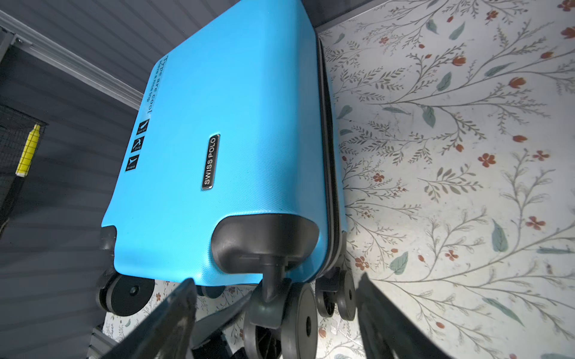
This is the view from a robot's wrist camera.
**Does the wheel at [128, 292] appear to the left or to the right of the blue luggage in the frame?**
left

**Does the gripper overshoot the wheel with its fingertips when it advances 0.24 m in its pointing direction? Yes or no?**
yes

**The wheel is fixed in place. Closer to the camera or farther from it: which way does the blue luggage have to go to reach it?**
farther

